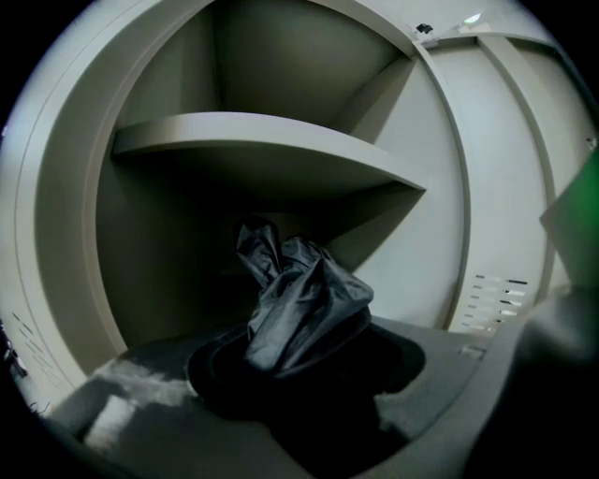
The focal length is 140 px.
Tell me the distance from the viewpoint to pixel <240, 137>. No need to be exact. Say it as you would aloud.
seven centimetres

What's the distance between pixel <401, 274> and pixel <299, 144>? No need to be exact. Say it as you would aloud.
twenty-one centimetres

Tell me the distance from the camera to pixel <299, 144>. No need to be exact. Say it as you would aloud.
eight centimetres

Pixel <364, 234> or pixel <401, 274>, which one's closer?
pixel <401, 274>

depth from camera for pixel <406, 152>
No need to be exact. Say it as you would aloud.
fifteen centimetres

the depth at pixel <394, 229>? No need to be exact. Say it as you would aloud.
nineteen centimetres

What is the distance between the camera and pixel <387, 245>? No need to be exact. Say it as you would aloud.
twenty centimetres

Pixel <387, 245> is how far from pixel <240, 137>? No need to be exact. Say it as you would aloud.
twenty-three centimetres

